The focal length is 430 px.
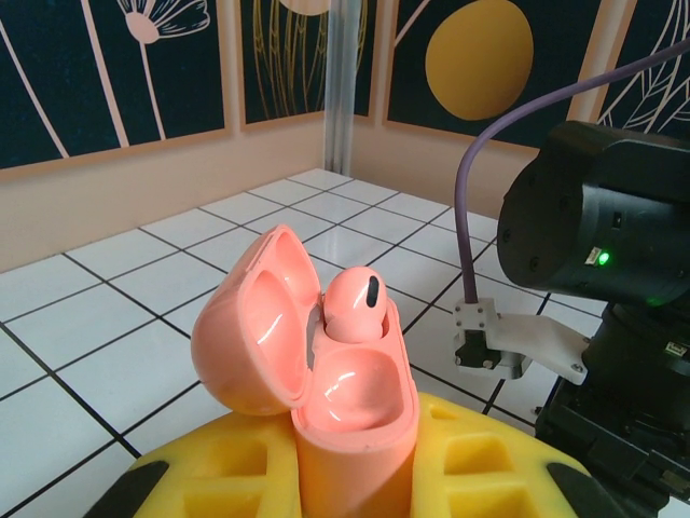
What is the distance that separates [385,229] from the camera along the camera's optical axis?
2.078 feet

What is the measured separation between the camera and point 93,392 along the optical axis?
33.3 centimetres

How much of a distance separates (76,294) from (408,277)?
36.6 centimetres

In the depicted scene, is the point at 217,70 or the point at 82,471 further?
the point at 217,70

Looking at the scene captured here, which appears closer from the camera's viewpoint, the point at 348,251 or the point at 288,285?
the point at 288,285

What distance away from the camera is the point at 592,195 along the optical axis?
153 mm

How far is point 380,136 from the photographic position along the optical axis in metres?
0.837

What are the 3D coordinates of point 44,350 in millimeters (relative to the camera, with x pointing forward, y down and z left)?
(371, 78, 262)

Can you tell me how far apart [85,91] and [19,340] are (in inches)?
11.21

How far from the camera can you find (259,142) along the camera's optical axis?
729 millimetres

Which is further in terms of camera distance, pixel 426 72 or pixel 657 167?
pixel 426 72

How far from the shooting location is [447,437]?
0.069 meters

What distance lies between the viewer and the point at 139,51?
0.516 meters

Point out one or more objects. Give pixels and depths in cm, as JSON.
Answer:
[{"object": "seated earbud", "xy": [352, 305], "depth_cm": 9.5}, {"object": "charging case", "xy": [345, 400], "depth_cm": 7.7}, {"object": "lid", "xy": [253, 335], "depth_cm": 6.5}]

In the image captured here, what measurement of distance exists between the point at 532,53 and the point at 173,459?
0.737 metres

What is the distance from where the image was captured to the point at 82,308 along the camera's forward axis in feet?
1.396

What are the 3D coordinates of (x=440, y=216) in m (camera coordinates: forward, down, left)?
(0.688, -0.073, -0.157)

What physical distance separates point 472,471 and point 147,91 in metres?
0.598
